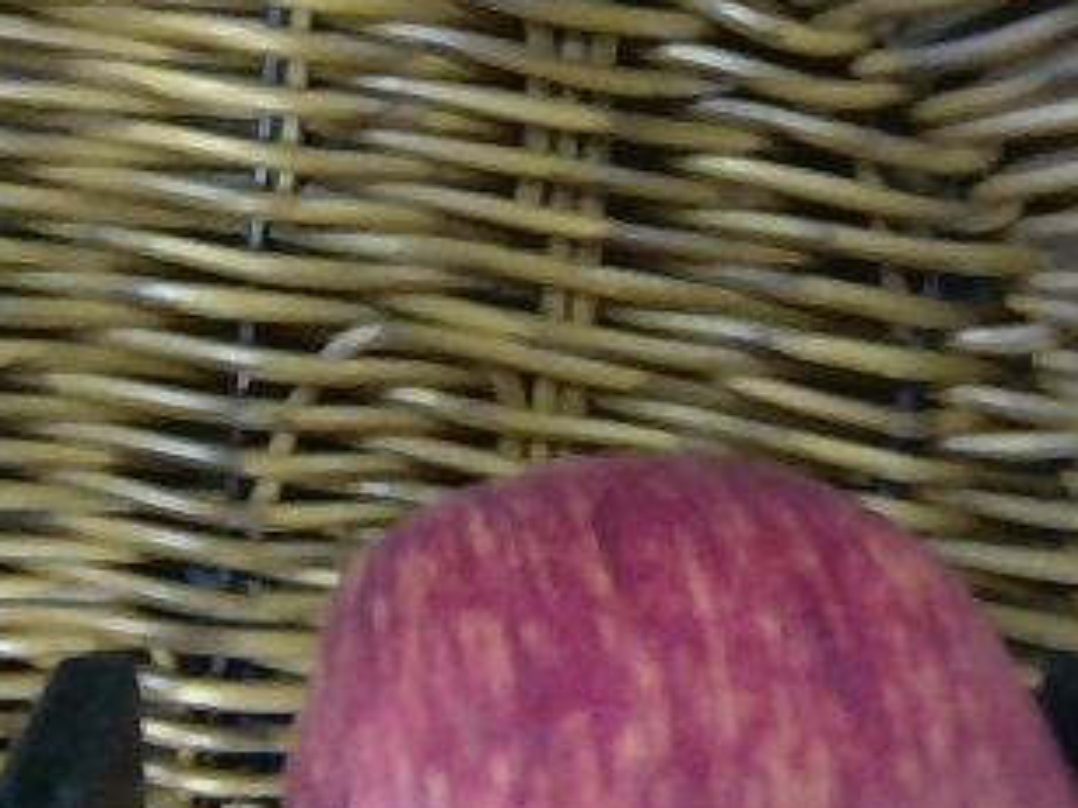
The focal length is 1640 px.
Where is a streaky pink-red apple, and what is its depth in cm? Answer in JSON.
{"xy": [673, 746], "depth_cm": 10.8}
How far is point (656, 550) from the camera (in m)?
0.12
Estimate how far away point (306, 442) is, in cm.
17.0
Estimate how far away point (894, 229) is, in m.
0.16
